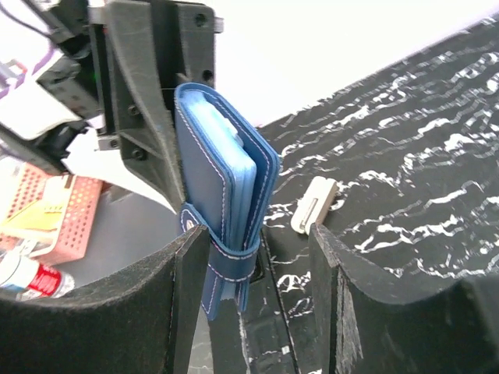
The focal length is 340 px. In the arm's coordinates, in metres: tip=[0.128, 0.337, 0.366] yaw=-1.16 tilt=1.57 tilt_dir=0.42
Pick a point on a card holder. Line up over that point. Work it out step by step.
Card holder: at (215, 181)
Where the gripper would land: (257, 230)
Gap right in the image ≈ -0.004 m
Gap up in the image ≈ 0.006 m
Image right, in the arm's axes = (cos(yaw), sin(yaw)) = (cos(-1.16), sin(-1.16)) = (0.399, -0.917)
Image up, in the arm's axes = (-sin(yaw), cos(yaw)) = (0.917, 0.399)
Move = gap right * image right + gap up * image up = -0.004 * (0.399, -0.917) + 0.006 * (0.917, 0.399) = (0.004, 0.006) m
New position = tip + move = (0.128, 0.337) + (0.004, 0.006) = (0.132, 0.343) m
Length of the move = sqrt(0.004^2 + 0.006^2) = 0.007 m
Already lined up (within 0.02 m)? 0.007 < 0.02, so yes
